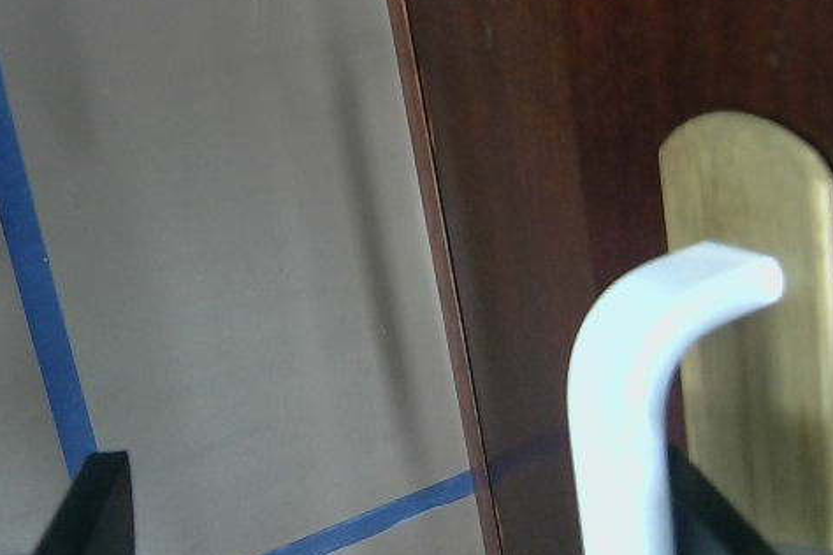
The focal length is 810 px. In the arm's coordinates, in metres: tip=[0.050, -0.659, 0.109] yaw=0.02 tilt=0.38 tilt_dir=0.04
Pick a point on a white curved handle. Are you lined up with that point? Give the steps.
White curved handle: pixel (666, 302)
Going straight down, the gripper lands at: (225, 320)
Error right in the picture ≈ 0.038 m
Error up in the picture ≈ 0.036 m
Picture right, in the arm's axes = (cos(yaw), sin(yaw)) = (cos(0.02), sin(0.02)) = (1.000, 0.020)
Picture up, in the arm's axes = (-sin(yaw), cos(yaw)) = (-0.020, 1.000)
Move = error right * picture right + error up * picture up = 0.038 * (1.000, 0.020) + 0.036 * (-0.020, 1.000) = (0.037, 0.037) m
Target = tip + move = (0.050, -0.659) + (0.037, 0.037) = (0.087, -0.622) m
Length of the move = sqrt(0.037^2 + 0.037^2) = 0.052 m
Lined up (within 0.02 m)? 0.052 >= 0.02, so no
